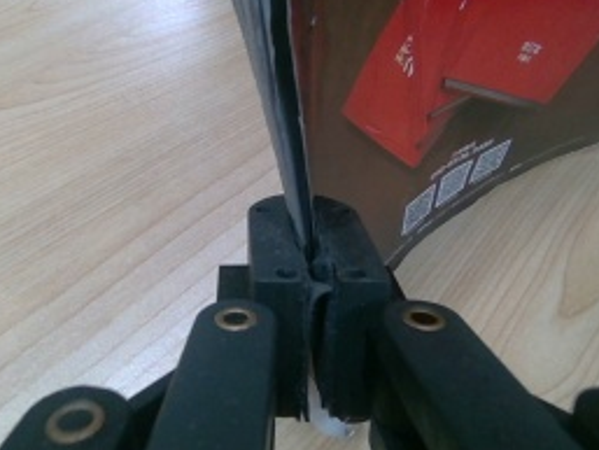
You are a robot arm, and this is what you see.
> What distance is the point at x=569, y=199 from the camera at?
The camera is 23 cm from the point at x=569, y=199.
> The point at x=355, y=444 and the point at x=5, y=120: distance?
It comes to 20 cm.
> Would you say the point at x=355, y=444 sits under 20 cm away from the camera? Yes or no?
yes
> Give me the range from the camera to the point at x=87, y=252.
The point at x=87, y=252 sits about 19 cm away.
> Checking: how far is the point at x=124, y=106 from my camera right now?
23 cm, roughly.
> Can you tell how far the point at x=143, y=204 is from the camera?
20 cm from the camera.
